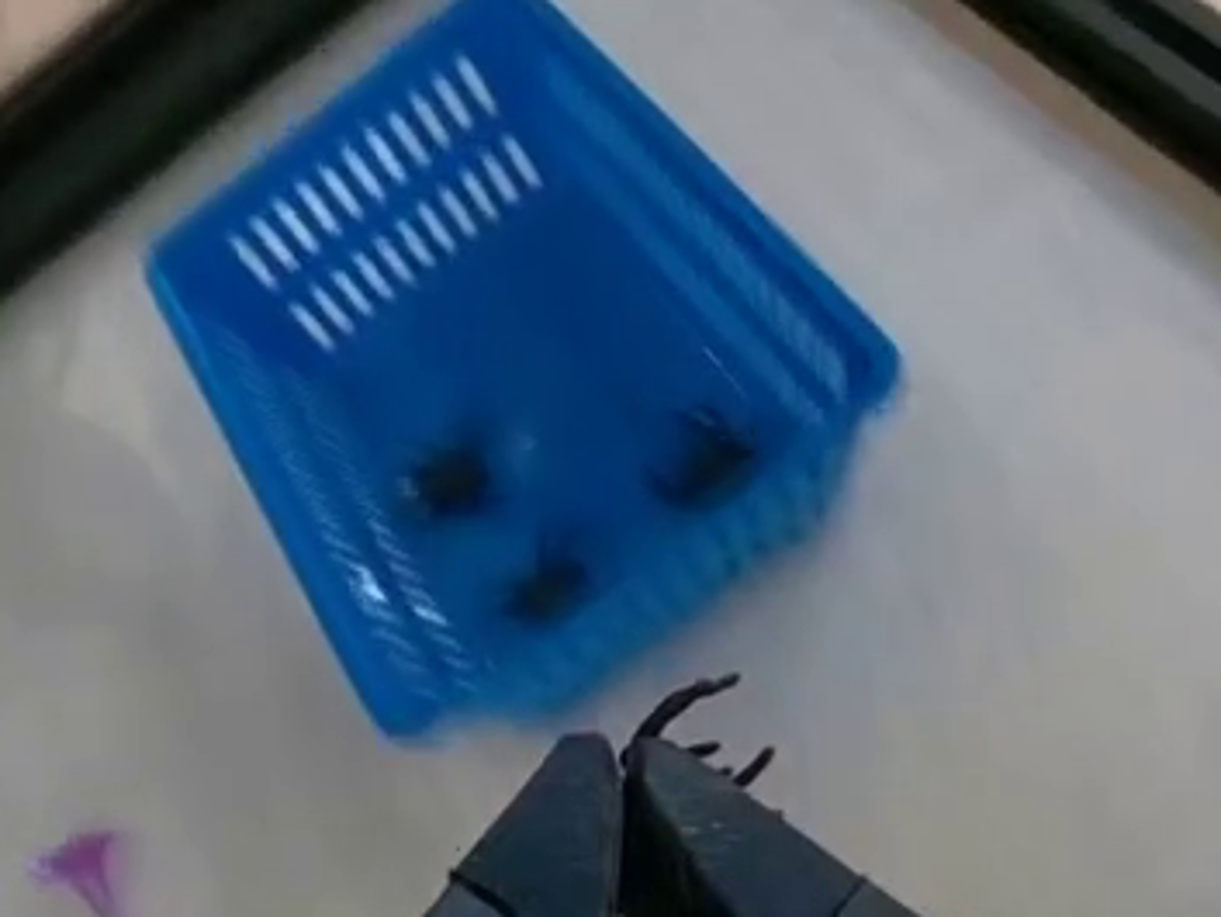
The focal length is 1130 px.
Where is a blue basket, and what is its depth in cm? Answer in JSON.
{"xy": [527, 375], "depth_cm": 28.3}
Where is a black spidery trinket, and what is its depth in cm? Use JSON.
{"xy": [662, 711], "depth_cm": 24.3}
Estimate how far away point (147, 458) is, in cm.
33.0
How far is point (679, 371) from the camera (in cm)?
26.6
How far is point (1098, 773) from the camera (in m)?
0.209
